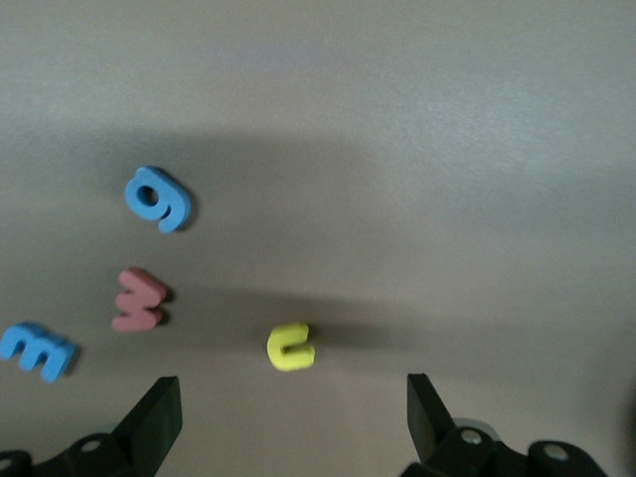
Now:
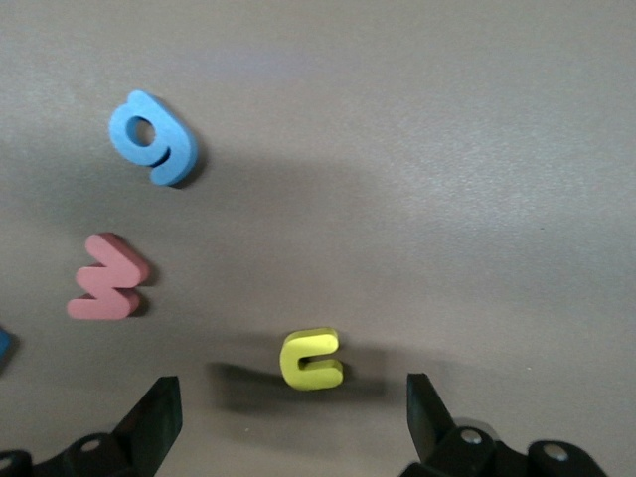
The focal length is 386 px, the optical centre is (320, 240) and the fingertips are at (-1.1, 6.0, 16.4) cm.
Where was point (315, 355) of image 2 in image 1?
[292, 345]
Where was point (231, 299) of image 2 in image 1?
[228, 306]
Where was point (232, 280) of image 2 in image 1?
[227, 293]
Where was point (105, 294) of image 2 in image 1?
[137, 313]
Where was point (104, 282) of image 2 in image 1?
[135, 305]
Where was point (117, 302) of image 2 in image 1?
[146, 318]
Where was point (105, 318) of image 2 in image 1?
[139, 330]
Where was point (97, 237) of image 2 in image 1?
[127, 272]
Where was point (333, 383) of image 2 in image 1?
[307, 364]
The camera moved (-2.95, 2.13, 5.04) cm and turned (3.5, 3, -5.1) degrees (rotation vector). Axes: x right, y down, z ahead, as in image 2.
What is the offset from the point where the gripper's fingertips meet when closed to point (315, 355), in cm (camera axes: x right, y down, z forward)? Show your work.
Match in image 1: (292, 345)
Lens distortion: small
Corrected for the turn = (292, 345) rotated by (-3.5, -3, 5.1) degrees = (260, 368)
Shift in x = 260 - 315 = -55 px
Pixels from centre = 260 - 320 = -60 px
Depth = (focal length * move right - pixels from centre * move ahead) / shift = (386 * (-2.95) - (-60) * 5.04) / (-55) = (-1138.7 - (-302.4)) / (-55) = -836.3 / (-55) = 15.2 cm
Right of the camera = (x - centre x) * depth / focal length = (315 - 320) * 15.2 / 386 = -0.2 cm
Down from the camera = (y - centre y) * depth / focal length = (355 - 240) * 15.2 / 386 = 4.5 cm
Offset = (right, down, depth) - fingertips = (-0.2, 4.5, 15.2) - (-1.1, 6.0, 16.4) = (0.9, -1.5, -1.2) cm
Between the fingers? maybe
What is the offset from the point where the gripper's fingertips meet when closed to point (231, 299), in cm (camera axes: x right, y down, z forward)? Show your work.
Match in image 1: (228, 306)
Lens distortion: small
Corrected for the turn = (228, 306) rotated by (-3.5, -3, 5.1) degrees = (198, 322)
Shift in x = 198 - 231 = -33 px
Pixels from centre = 198 - 320 = -122 px
Depth = (focal length * move right - pixels from centre * move ahead) / shift = (386 * (-2.95) - (-122) * 5.04) / (-33) = (-1138.7 - (-614.88)) / (-33) = -523.82 / (-33) = 15.9 cm
Right of the camera = (x - centre x) * depth / focal length = (231 - 320) * 15.9 / 386 = -3.7 cm
Down from the camera = (y - centre y) * depth / focal length = (299 - 240) * 15.9 / 386 = 2.4 cm
Offset = (right, down, depth) - fingertips = (-3.7, 2.4, 15.9) - (-1.1, 6.0, 16.4) = (-2.6, -3.6, -0.5) cm
Between the fingers? no
